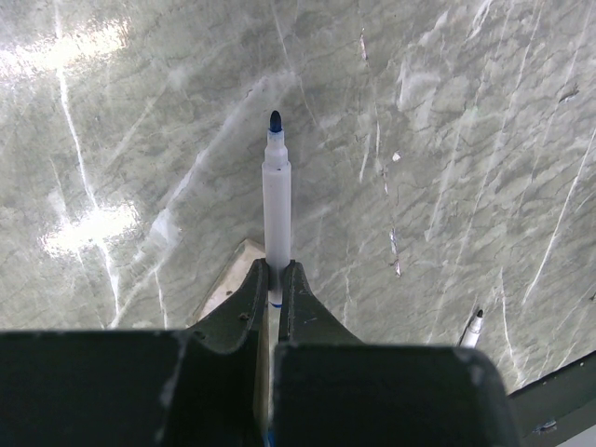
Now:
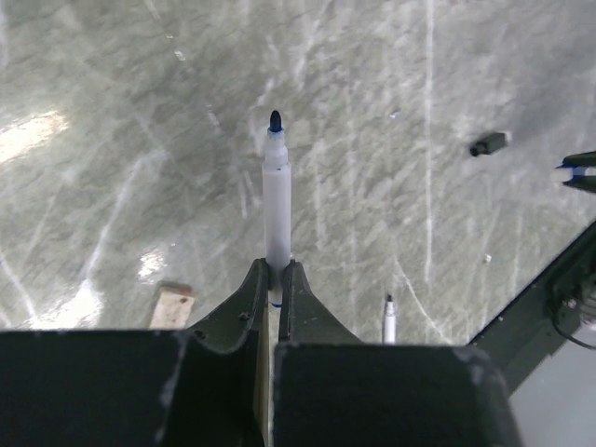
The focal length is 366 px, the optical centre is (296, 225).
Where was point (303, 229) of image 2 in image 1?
[417, 211]
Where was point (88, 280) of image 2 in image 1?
[167, 211]
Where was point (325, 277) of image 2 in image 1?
[421, 272]
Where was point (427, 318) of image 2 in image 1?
[507, 344]
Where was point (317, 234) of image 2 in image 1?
[430, 221]
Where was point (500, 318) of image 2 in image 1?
[581, 362]
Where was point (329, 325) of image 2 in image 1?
on the gripper
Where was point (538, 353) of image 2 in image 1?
out of view
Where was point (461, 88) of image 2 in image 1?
out of view
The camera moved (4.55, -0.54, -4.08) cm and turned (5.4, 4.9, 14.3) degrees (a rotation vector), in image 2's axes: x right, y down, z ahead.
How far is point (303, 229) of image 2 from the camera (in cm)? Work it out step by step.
Same point in image 1: (417, 211)
Lens distortion: small
Corrected for the turn = (417, 211) rotated by (-5.4, -4.9, -14.3) degrees = (380, 220)
Shift in x = 380 − 303 = 77 px
Pixels from centre = 380 − 296 = 84 px
Depth = (focal length × move right − pixels from centre × move ahead) / shift = (366 × 4.55 − 84 × (-4.08)) / 77 = (1665.3 − (-342.72)) / 77 = 2008.02 / 77 = 26.1 cm
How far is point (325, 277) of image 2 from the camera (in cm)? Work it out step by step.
Same point in image 1: (421, 272)
Lens distortion: small
Corrected for the turn = (421, 272) rotated by (-5.4, -4.9, -14.3) degrees = (400, 277)
Shift in x = 400 − 325 = 75 px
Pixels from centre = 400 − 296 = 104 px
Depth = (focal length × move right − pixels from centre × move ahead) / shift = (366 × 4.55 − 104 × (-4.08)) / 75 = (1665.3 − (-424.32)) / 75 = 2089.62 / 75 = 27.9 cm
